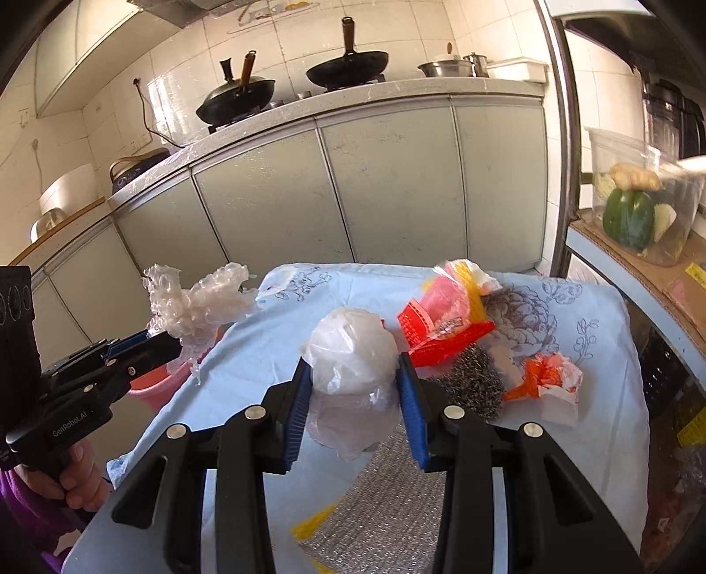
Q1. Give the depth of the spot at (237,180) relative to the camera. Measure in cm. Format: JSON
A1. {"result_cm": 68.8}

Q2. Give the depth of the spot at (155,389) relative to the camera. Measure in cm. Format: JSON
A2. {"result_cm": 28.3}

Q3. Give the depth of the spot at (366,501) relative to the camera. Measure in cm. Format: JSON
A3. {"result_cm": 14.7}

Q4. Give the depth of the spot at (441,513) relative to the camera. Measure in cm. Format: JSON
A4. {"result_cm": 12.6}

